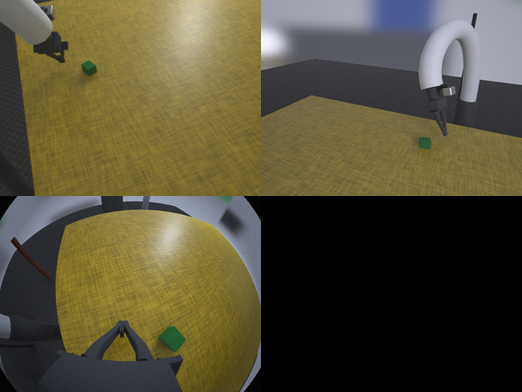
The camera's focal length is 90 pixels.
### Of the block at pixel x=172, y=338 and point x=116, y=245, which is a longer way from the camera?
point x=116, y=245

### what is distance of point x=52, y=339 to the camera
28.9 cm

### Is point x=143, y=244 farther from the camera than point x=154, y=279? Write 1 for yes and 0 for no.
1

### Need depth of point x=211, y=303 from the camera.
17.1 cm

